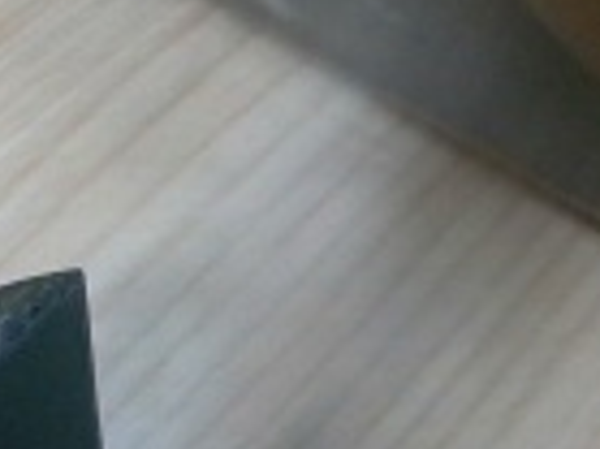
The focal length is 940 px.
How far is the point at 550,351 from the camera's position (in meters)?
0.12

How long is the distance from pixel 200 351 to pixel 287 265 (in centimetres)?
1.7

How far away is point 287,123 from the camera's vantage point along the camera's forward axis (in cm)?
14.5

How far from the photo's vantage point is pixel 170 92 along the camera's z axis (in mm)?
150

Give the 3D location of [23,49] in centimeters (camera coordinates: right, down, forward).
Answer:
(-4.3, -2.7, 15.8)

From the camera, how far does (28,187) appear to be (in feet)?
0.48

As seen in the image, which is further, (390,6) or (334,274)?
(390,6)

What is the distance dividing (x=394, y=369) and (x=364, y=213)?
0.079 ft

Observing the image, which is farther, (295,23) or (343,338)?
(295,23)

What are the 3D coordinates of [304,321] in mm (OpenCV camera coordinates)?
(1, 14, 130)

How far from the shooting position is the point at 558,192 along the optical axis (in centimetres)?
13.4

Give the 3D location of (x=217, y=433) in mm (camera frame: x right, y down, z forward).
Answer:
(-10, 28, 124)

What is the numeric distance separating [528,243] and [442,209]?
1.3 centimetres

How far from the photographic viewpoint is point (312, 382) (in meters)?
0.13

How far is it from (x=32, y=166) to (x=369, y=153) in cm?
5.1

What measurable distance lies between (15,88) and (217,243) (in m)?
0.04

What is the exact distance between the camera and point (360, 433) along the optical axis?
121 mm

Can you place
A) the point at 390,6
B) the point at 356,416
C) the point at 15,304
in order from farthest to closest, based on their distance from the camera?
1. the point at 390,6
2. the point at 356,416
3. the point at 15,304

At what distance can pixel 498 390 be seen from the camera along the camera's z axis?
12.2cm

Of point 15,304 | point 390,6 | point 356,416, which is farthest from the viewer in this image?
point 390,6

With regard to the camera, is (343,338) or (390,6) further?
(390,6)

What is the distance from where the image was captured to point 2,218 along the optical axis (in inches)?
5.65
